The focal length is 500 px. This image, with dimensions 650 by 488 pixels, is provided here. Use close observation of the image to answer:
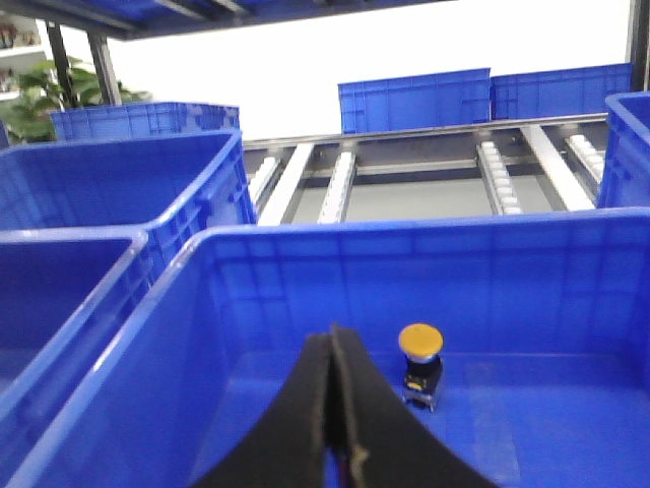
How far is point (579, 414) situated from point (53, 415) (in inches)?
16.87

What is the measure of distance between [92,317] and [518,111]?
5.433ft

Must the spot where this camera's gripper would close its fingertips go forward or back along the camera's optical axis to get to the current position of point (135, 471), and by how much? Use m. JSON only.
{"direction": "forward", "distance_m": 0.242}

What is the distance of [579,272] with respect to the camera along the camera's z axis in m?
0.457

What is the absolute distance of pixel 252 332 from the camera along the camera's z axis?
21.67 inches

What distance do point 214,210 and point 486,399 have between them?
0.390 m

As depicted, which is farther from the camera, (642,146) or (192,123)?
(192,123)

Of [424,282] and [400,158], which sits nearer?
[424,282]

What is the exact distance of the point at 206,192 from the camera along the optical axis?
63.0 cm

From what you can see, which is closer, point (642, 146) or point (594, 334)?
point (594, 334)

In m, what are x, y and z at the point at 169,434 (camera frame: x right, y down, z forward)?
(-0.123, 0.163, 0.407)

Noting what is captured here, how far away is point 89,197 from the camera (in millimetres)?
883

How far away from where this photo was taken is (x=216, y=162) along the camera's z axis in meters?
0.678

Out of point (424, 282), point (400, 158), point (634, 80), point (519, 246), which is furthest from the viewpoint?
point (634, 80)

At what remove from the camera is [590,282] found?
46.1 centimetres

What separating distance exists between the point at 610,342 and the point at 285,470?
519mm

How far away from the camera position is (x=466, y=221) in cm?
45.1

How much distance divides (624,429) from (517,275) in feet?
0.506

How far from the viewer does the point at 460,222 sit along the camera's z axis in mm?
451

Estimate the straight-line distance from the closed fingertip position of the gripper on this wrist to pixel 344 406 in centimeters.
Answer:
3.3

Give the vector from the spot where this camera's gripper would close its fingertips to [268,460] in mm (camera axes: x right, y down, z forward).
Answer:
(-10, -1, -49)

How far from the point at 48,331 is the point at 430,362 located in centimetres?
44.8

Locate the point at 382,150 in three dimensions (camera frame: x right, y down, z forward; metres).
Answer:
(0.137, -0.184, 1.130)

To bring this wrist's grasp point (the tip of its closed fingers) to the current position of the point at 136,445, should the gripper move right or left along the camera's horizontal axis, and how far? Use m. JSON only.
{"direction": "left", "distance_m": 0.136}

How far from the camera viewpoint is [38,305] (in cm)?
57.8

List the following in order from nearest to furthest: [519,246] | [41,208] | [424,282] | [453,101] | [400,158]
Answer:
[519,246]
[424,282]
[41,208]
[400,158]
[453,101]

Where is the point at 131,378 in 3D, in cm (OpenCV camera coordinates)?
(-13.6, 10.5, 36.1)
